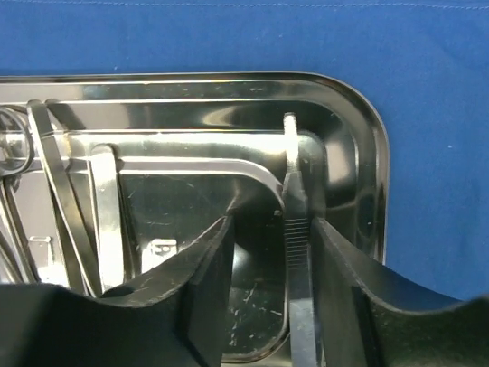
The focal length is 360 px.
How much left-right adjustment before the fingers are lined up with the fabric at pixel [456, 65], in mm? 72 mm to the right
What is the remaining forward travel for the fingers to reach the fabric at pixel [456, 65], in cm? 4.2 cm
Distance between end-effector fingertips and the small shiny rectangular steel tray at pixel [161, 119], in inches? 2.5 in
